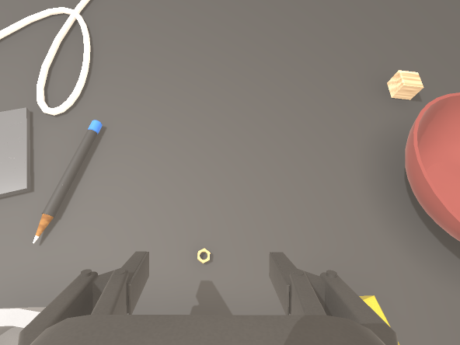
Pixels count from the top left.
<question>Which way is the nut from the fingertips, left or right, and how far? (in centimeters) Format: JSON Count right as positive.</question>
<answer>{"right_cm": -0.4}</answer>
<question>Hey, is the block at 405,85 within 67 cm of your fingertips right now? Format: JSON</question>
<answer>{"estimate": true}</answer>
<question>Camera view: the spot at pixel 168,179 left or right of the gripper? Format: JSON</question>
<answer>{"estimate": "left"}</answer>
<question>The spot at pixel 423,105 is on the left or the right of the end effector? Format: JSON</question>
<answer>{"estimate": "right"}</answer>
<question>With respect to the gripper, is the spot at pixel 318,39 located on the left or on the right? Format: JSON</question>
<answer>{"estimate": "right"}</answer>
